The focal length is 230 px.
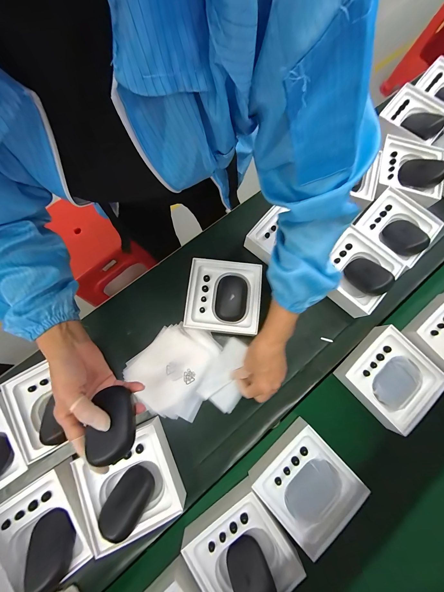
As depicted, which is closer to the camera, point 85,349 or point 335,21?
point 335,21

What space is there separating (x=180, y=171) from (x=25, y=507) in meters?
0.536

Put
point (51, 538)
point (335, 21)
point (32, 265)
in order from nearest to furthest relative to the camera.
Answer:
point (335, 21) → point (32, 265) → point (51, 538)

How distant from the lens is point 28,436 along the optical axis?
1.222ft

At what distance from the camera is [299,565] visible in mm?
348

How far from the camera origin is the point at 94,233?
0.786 metres

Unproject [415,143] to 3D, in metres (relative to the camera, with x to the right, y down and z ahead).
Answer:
(0.456, -0.358, 0.549)

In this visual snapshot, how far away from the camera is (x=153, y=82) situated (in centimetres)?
14.0

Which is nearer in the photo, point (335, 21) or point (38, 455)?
point (335, 21)

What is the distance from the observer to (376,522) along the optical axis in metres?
0.404

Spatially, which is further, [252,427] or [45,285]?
[252,427]

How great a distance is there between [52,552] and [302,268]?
0.534 metres

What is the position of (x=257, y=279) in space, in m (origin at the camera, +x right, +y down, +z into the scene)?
(0.068, -0.032, 0.448)

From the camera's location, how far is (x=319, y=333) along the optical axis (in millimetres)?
468

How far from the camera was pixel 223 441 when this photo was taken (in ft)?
1.395

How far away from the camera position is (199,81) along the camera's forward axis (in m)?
0.156

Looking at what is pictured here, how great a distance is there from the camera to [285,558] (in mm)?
355

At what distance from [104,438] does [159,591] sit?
0.295m

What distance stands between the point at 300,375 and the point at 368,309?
0.176 metres

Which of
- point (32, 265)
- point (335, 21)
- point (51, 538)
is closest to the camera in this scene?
point (335, 21)

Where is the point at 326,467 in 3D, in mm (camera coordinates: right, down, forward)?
(172, 283, 384)

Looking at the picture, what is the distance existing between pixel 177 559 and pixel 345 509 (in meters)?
0.277

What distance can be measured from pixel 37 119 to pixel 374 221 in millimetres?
561
